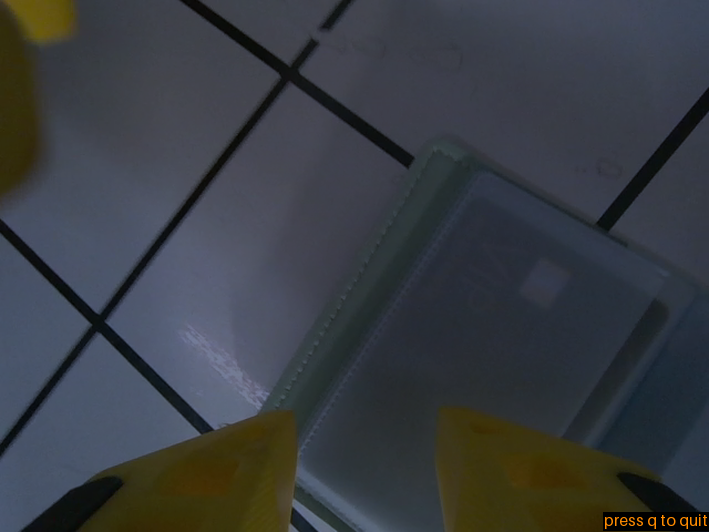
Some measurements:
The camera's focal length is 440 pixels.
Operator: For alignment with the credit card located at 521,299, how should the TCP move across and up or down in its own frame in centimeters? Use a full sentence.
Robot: To line the gripper up with the credit card located at 521,299, it should move 3.9 cm right and 1.8 cm up.
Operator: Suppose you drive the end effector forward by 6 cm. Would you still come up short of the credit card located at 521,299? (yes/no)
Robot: no
